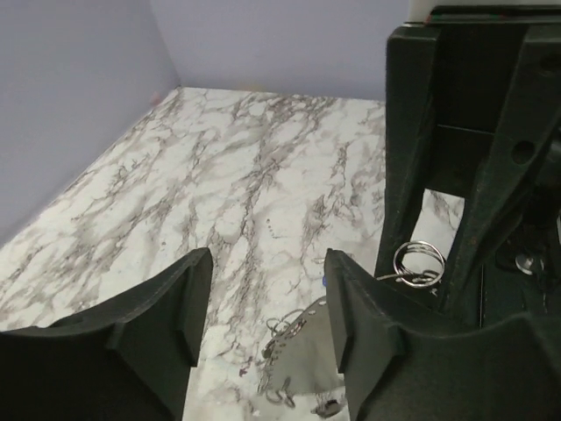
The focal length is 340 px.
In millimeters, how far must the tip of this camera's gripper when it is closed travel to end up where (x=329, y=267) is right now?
27

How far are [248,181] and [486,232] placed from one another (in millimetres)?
487

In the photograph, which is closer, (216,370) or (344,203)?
(216,370)

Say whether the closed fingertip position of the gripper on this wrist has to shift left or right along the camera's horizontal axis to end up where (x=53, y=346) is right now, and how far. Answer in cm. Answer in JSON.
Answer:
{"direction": "left", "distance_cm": 2.7}

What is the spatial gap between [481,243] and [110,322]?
146 millimetres

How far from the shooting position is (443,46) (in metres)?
0.147

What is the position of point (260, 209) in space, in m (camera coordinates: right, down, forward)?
(-0.037, -0.009, 0.557)

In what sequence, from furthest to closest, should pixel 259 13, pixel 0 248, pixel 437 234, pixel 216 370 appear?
pixel 259 13 → pixel 0 248 → pixel 437 234 → pixel 216 370

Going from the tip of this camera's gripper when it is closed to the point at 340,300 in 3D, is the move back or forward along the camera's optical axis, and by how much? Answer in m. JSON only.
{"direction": "back", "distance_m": 0.030}

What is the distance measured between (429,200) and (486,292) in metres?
0.160

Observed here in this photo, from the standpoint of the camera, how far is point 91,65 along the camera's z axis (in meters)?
0.687

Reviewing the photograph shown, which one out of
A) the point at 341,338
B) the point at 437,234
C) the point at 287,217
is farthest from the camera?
the point at 287,217

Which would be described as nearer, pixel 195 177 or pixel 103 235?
pixel 103 235

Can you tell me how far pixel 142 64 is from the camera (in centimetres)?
80.6

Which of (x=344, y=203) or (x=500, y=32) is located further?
(x=344, y=203)

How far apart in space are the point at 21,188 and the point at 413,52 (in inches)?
27.73

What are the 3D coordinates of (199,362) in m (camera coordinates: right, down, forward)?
(-0.099, 0.174, 0.402)

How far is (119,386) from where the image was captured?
69 mm

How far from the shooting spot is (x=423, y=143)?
0.524 ft

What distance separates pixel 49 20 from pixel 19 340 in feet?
2.498

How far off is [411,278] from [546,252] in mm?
374

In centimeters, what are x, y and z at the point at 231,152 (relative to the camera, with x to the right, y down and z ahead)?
(-10.1, -12.3, 67.5)

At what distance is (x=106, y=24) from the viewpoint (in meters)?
0.700

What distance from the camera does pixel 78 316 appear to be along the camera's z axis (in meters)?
0.079

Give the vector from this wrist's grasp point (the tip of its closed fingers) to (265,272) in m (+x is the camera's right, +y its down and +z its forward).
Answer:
(-0.018, 0.060, 0.325)

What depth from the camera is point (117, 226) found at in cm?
57.9

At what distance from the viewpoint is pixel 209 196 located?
59.7 centimetres
